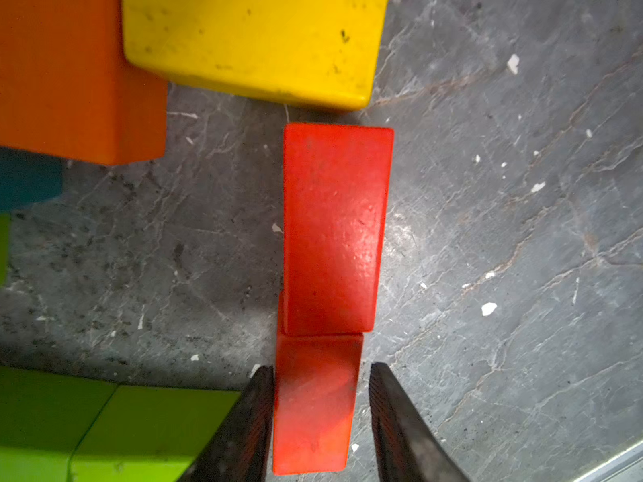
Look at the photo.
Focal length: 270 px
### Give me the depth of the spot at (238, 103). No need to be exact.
9 cm.

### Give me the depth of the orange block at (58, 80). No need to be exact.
6 cm.

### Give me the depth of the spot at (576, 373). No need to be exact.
15 cm.

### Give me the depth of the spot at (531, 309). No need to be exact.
13 cm.

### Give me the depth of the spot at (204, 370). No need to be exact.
12 cm.

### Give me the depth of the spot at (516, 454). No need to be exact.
17 cm.

